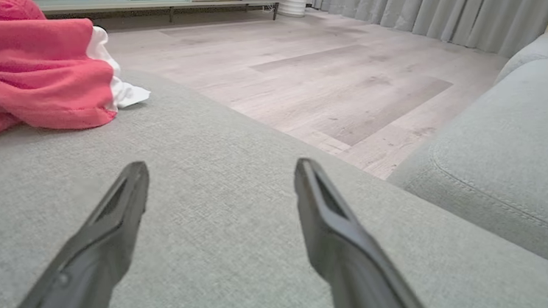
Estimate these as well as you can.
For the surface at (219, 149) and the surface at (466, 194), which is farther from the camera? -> Comparing the surface at (466, 194) and the surface at (219, 149), the more distant object is the surface at (466, 194).
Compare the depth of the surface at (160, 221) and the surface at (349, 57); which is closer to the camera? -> When the surface at (160, 221) and the surface at (349, 57) are compared by distance to the camera, the closer is the surface at (160, 221).
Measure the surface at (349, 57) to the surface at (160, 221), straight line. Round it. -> The distance separating the surface at (349, 57) and the surface at (160, 221) is roughly 2.2 m.
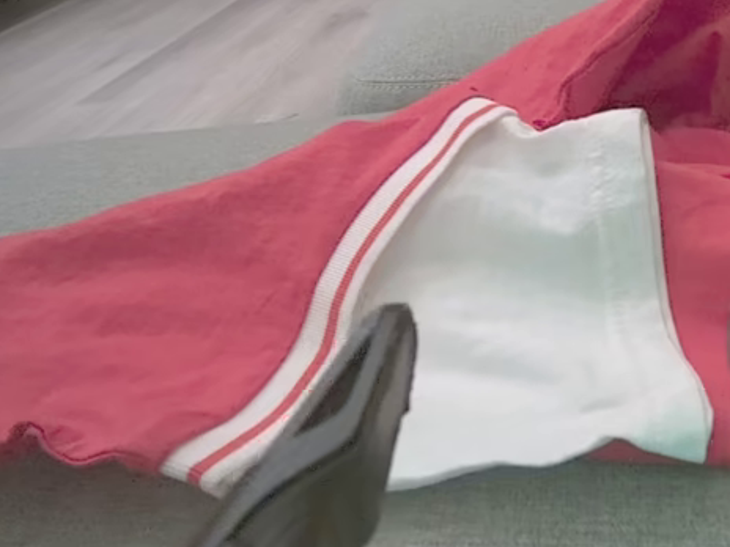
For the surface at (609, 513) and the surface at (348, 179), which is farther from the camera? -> Comparing the surface at (348, 179) and the surface at (609, 513), the more distant object is the surface at (348, 179).
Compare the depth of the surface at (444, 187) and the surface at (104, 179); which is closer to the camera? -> When the surface at (444, 187) and the surface at (104, 179) are compared by distance to the camera, the closer is the surface at (444, 187).
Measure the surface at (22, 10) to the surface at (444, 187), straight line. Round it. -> The distance separating the surface at (22, 10) and the surface at (444, 187) is roughly 3.1 m.
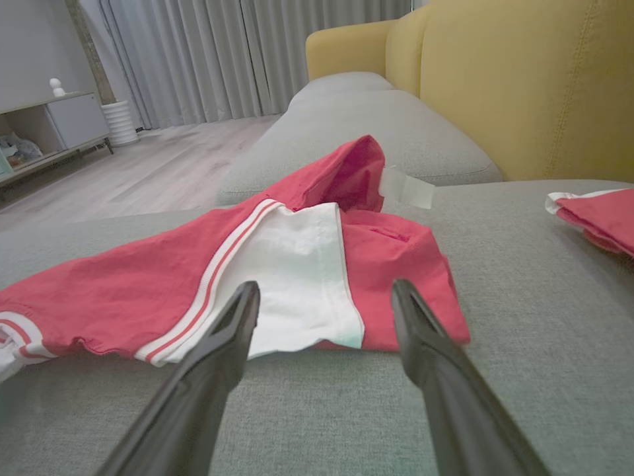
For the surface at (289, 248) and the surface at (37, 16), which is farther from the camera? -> Comparing the surface at (37, 16) and the surface at (289, 248), the more distant object is the surface at (37, 16).
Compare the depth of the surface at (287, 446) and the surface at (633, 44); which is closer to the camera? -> When the surface at (287, 446) and the surface at (633, 44) are compared by distance to the camera, the closer is the surface at (287, 446).
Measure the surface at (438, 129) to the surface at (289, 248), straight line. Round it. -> The distance separating the surface at (438, 129) and the surface at (289, 248) is roughly 0.7 m.
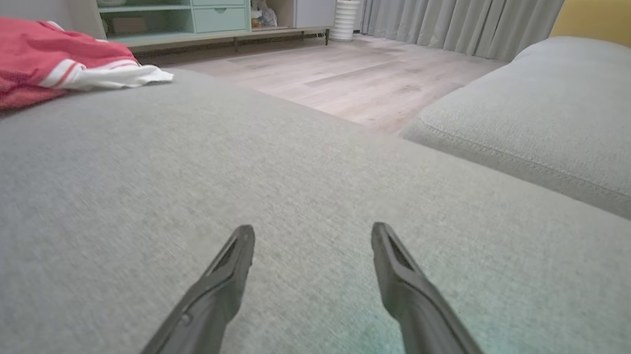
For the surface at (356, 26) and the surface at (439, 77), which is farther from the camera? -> Comparing the surface at (439, 77) and the surface at (356, 26), the more distant object is the surface at (356, 26).
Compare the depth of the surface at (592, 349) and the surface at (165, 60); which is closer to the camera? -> When the surface at (592, 349) and the surface at (165, 60) are compared by distance to the camera, the closer is the surface at (592, 349).
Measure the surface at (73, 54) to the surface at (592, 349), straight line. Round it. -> The distance separating the surface at (73, 54) and the surface at (592, 349) is roughly 0.5 m.
